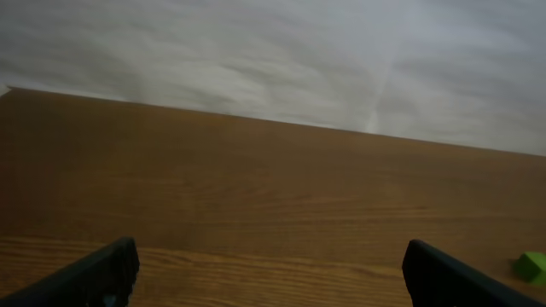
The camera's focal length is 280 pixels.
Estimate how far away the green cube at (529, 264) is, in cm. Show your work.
Physical size ≈ 3.5 cm
Edge pixels: (529, 251), (529, 282)
Size in the image = 282 − 251 = 31 px
Distance = focal length × physical size / size in the image = 280 × 3.5 / 31 = 31.6 cm
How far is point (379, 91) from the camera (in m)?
0.617
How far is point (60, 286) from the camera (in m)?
0.067
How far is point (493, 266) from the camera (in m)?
0.343
